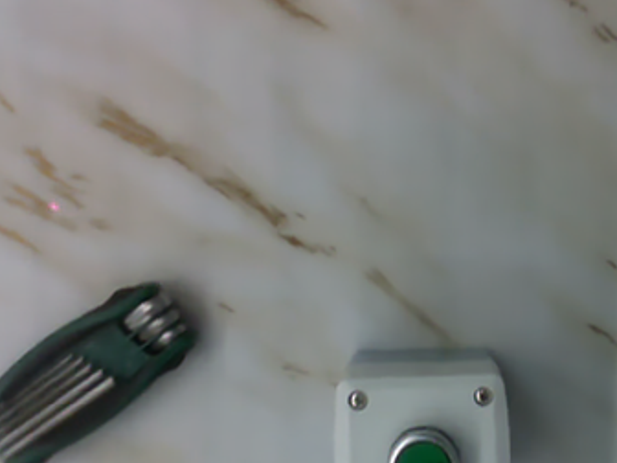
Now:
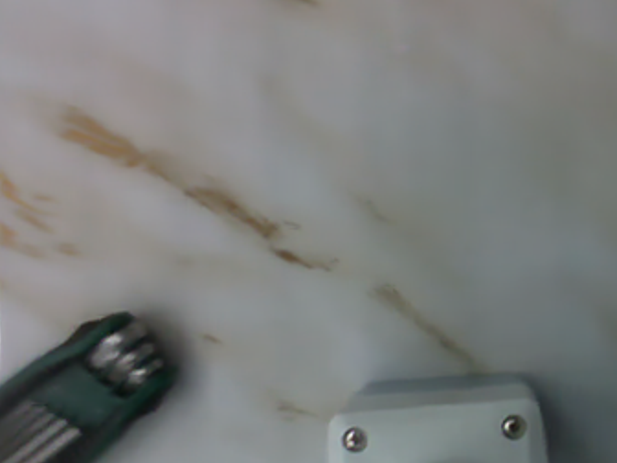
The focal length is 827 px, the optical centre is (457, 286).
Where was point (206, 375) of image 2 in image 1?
[220, 338]
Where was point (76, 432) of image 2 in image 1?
[110, 382]
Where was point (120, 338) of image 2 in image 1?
[150, 306]
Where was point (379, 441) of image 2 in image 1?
[376, 402]
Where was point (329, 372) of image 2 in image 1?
[325, 339]
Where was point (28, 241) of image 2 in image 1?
[64, 215]
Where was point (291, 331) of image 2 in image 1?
[294, 304]
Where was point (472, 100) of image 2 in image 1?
[457, 118]
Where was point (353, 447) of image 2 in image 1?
[356, 406]
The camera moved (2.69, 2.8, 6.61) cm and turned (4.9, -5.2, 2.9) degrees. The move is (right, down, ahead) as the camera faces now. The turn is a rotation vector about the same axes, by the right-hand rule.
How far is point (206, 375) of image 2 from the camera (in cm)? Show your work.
Match in image 1: (220, 338)
Lens distortion: small
With the camera's turn undone = (220, 338) rotated by (-4.9, 5.2, -2.9) degrees = (302, 418)
Parallax in x = 302 - 206 = 96 px
Pixels from centre = 302 - 457 = -155 px
Depth = (focal length * move right - pixels from centre * move ahead) / parallax = (827 * 2.69 - (-155) * 6.61) / 96 = (2224.63 - (-1024.55)) / 96 = 3249.18 / 96 = 33.8 cm
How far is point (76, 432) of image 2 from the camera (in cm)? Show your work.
Match in image 1: (110, 382)
Lens distortion: small
With the camera's turn undone = (110, 382) rotated by (-4.9, 5.2, -2.9) degrees = (198, 466)
Parallax in x = 198 - 76 = 122 px
Pixels from centre = 198 - 457 = -259 px
Depth = (focal length * move right - pixels from centre * move ahead) / parallax = (827 * 2.69 - (-259) * 6.61) / 122 = (2224.63 - (-1711.99)) / 122 = 3936.62 / 122 = 32.3 cm
